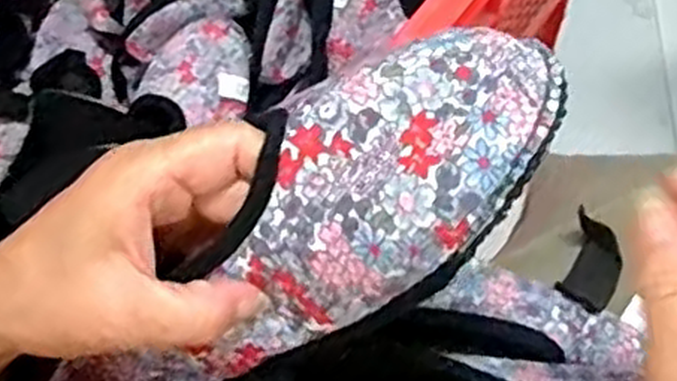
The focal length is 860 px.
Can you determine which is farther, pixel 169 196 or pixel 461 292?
pixel 461 292

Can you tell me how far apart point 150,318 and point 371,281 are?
0.244 ft

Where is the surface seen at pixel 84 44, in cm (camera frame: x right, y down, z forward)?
(-24.9, -14.6, 88.4)

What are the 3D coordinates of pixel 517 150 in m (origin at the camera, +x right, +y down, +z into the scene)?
(0.057, -0.013, 0.271)

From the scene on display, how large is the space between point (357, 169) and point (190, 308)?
0.241 feet

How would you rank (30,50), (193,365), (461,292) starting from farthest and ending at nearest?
(30,50) → (461,292) → (193,365)

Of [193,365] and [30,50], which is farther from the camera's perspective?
[30,50]

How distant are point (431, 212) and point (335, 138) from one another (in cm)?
4.6

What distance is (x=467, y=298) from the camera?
420 millimetres

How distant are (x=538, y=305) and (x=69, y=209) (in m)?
0.226

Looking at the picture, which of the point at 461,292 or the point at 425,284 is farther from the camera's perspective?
the point at 461,292

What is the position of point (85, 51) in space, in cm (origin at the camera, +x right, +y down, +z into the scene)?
(-24.7, -13.9, 88.2)

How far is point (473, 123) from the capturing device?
278mm

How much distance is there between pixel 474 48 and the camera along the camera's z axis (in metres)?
0.295

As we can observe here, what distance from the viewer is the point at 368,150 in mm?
293

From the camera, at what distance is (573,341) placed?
413 mm

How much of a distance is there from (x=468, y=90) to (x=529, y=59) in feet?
0.080

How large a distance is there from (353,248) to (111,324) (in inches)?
3.28

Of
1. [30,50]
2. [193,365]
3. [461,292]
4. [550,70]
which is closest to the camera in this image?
[550,70]

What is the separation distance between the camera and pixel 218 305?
306 millimetres

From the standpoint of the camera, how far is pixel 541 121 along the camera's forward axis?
0.898 ft

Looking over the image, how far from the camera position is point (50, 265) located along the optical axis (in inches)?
11.82

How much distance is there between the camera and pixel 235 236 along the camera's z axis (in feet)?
1.019
